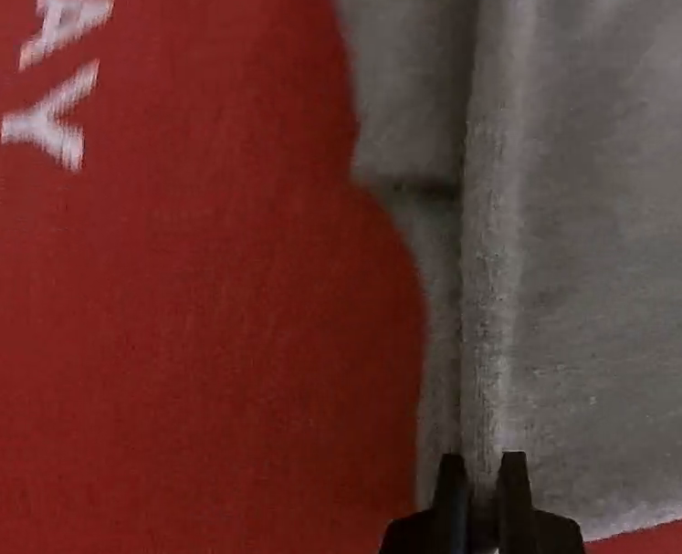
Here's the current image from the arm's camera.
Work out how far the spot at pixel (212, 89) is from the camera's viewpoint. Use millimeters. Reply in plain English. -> The range from the camera to the spot at pixel (212, 89) is 151 mm.
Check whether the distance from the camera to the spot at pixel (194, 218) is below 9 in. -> Yes
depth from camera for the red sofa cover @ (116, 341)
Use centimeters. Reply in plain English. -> In camera coordinates, the red sofa cover @ (116, 341) has a depth of 13.2 cm.
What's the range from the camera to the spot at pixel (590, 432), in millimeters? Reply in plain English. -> The distance between the lens and the spot at pixel (590, 432) is 126 mm.
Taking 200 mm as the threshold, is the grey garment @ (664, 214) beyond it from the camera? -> No
